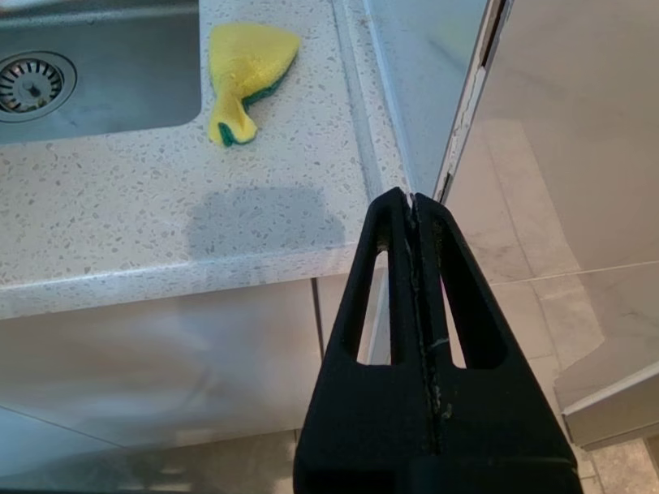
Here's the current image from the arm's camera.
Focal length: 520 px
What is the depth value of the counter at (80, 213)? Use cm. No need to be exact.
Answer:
Around 31 cm
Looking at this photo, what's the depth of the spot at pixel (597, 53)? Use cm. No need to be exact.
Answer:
Around 16 cm
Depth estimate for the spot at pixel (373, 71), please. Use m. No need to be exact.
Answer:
Around 0.31 m
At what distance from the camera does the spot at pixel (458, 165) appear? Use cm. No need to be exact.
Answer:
Around 21 cm
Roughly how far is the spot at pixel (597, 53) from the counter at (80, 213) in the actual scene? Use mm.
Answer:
Around 281 mm
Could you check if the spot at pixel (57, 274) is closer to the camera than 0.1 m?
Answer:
No
